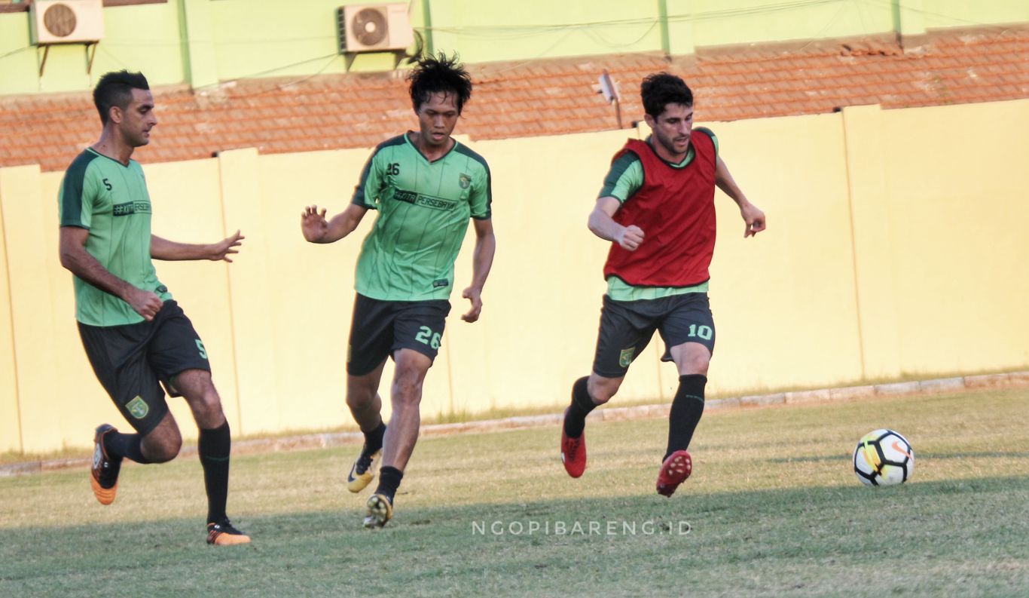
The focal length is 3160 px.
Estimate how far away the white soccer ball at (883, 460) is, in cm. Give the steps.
Edges: (853, 457), (914, 458)
True size: about 30.8 cm
Size in pixels = sqrt((914 - 853)^2 + (458 - 457)^2) = 61 px
Depth = focal length * true size / size in pixels = 3160 * 30.8 / 61 = 1595.5 cm
